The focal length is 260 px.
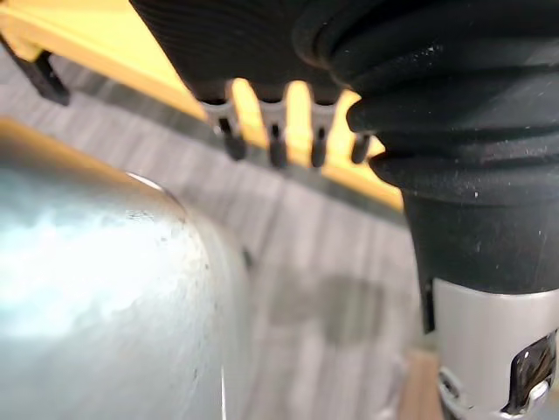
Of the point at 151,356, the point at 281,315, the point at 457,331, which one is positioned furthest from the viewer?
the point at 281,315

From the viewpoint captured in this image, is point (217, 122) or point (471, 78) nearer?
point (471, 78)

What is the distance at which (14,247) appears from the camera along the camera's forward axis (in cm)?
7.4

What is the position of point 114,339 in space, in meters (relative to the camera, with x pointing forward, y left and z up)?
(0.087, 0.056, -0.040)

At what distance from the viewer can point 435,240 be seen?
6.6 centimetres

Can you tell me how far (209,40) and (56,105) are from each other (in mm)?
622

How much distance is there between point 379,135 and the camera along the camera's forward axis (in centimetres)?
6.8

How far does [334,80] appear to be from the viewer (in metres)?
0.099

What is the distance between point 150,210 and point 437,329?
0.113 metres

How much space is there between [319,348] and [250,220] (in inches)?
11.76

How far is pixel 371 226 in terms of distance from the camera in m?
0.665

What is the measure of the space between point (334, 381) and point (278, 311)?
18.3cm

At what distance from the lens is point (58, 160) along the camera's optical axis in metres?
0.094

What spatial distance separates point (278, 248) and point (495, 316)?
512 millimetres

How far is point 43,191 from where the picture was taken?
3.27 inches

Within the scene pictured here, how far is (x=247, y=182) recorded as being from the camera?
58.4 centimetres

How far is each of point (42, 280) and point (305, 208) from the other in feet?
1.805

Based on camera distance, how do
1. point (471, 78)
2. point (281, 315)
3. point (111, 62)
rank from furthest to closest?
1. point (281, 315)
2. point (111, 62)
3. point (471, 78)

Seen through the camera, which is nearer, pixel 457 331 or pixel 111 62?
pixel 457 331

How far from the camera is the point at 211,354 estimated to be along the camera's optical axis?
0.127 m

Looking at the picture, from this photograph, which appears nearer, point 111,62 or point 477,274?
point 477,274

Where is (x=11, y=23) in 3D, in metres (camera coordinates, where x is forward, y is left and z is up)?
(0.357, 0.384, 0.268)

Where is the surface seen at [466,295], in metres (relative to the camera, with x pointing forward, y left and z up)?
(0.065, -0.044, -0.019)
